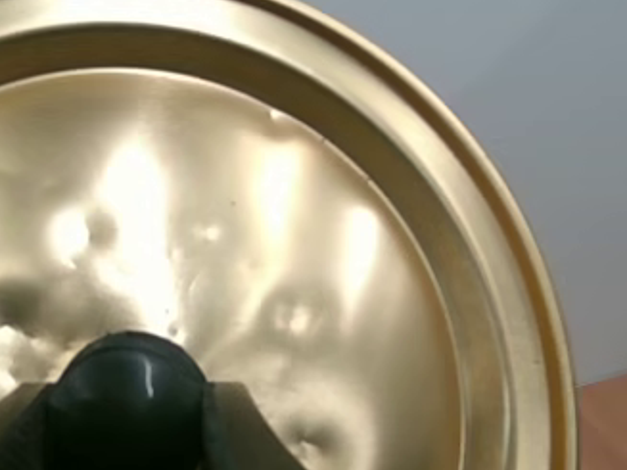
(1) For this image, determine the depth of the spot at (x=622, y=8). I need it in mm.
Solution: 522 millimeters
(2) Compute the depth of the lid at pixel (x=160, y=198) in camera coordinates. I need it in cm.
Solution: 15.3 centimeters
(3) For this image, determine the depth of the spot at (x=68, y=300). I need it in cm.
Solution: 14.3 centimeters
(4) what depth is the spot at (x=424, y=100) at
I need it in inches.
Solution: 6.3 inches
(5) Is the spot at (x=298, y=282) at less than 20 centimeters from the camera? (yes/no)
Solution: Yes
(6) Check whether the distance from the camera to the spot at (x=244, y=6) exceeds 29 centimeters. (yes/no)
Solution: No
